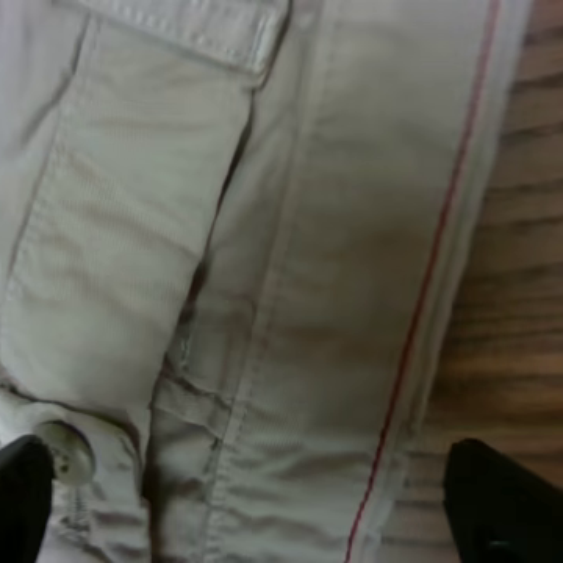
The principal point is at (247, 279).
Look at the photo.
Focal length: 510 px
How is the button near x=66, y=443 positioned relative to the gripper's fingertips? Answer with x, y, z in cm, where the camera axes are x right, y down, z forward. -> -4.7, 0.8, 3.6
